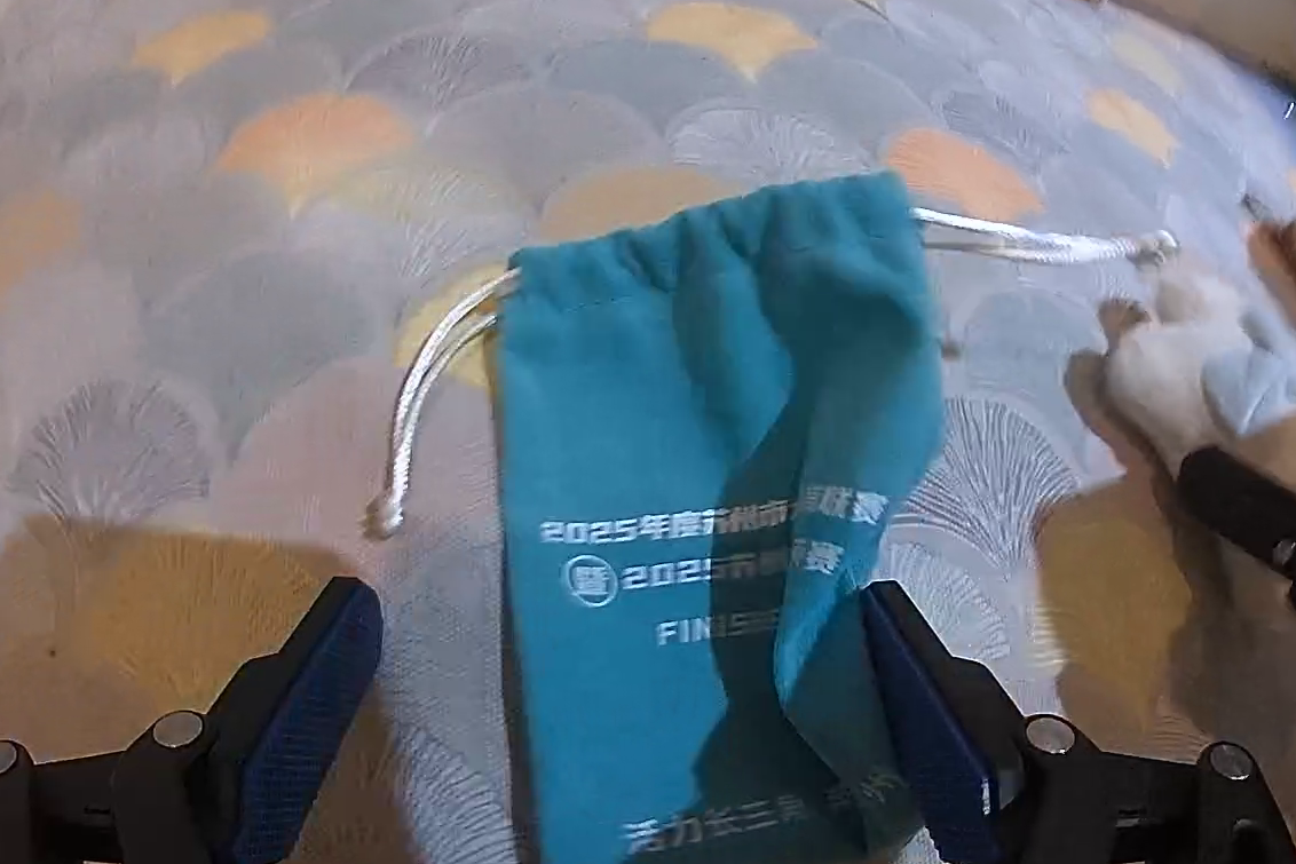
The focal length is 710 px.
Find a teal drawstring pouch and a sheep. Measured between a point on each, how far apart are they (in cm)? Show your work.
Teal drawstring pouch: pixel (705, 505), depth ≈ 12.9 cm
Sheep: pixel (1187, 366), depth ≈ 13.2 cm
Offset across the image ≈ 13.0 cm
Depth offset = 13.2 - 12.9 = 0.3 cm
Total distance = √(offset across the image² + depth offset²) = √(13.0² + 0.3²) = 13.0 cm
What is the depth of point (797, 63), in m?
0.213
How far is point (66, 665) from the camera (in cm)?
10.2
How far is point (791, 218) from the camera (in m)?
0.141
